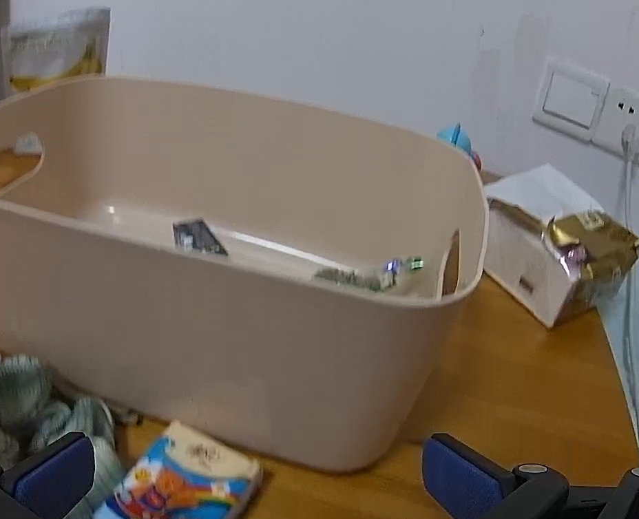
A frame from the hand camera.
What's the distance to the small colourful pack at column 177, row 498 from the camera position? Use a full sentence.
From where the picture was taken, the small colourful pack at column 177, row 498 is about 19.1 centimetres away.
Does the surface at column 226, row 306 appear closer to the camera than the surface at column 334, row 168 in this picture? (Y/N)
Y
Give me the depth of the surface at column 474, row 59. Use a full sentence.
The estimated depth of the surface at column 474, row 59 from the camera is 59.4 centimetres.
How far is the surface at column 56, row 378 from where the picture was taken? Use a full sentence.
Relative to the camera, the surface at column 56, row 378 sits at a depth of 23.3 centimetres.
Compute the depth of the surface at column 371, row 504 in camera coordinates. Use a full sentence.
In camera coordinates, the surface at column 371, row 504 has a depth of 22.9 centimetres.
depth of the surface at column 265, row 471
Use a full sentence.
The depth at the surface at column 265, row 471 is 23.4 centimetres.
Can you tell how far the surface at column 32, row 1 is from the camera? Use a full sentence.
The camera's distance to the surface at column 32, row 1 comes out to 64.1 centimetres.
